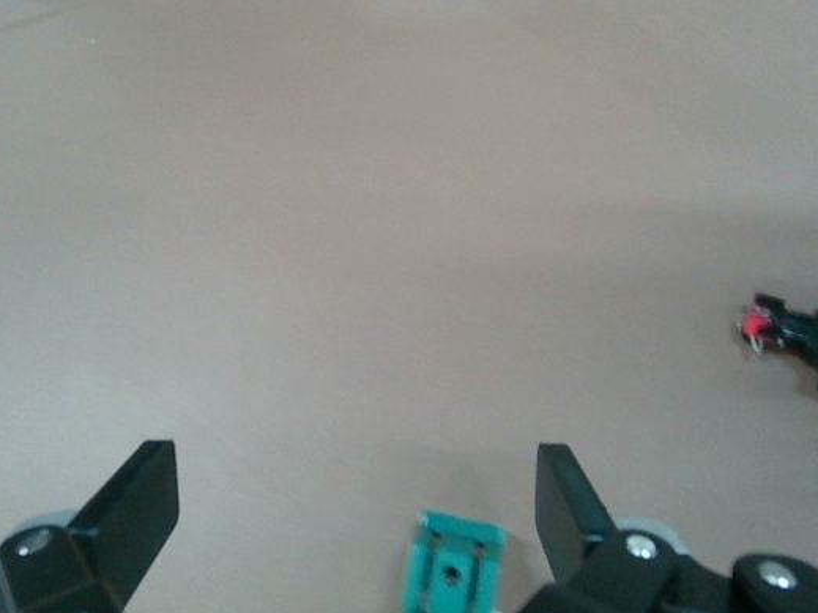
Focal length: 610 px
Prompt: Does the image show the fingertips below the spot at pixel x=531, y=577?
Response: no

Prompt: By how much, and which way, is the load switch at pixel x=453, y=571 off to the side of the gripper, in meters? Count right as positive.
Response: 0.038

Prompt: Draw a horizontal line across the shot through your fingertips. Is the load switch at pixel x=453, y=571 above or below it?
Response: below

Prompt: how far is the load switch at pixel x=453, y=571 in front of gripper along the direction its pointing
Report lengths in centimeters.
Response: 11.3

